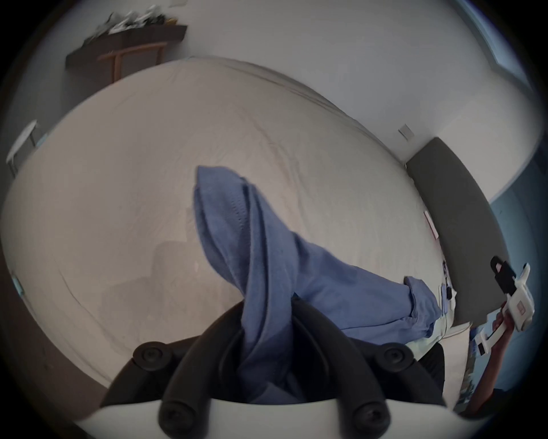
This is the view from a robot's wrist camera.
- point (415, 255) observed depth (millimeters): 629
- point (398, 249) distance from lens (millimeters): 568
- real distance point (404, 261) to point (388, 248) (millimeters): 151
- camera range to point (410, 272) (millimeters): 539
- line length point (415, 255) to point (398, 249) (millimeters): 213
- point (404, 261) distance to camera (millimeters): 552
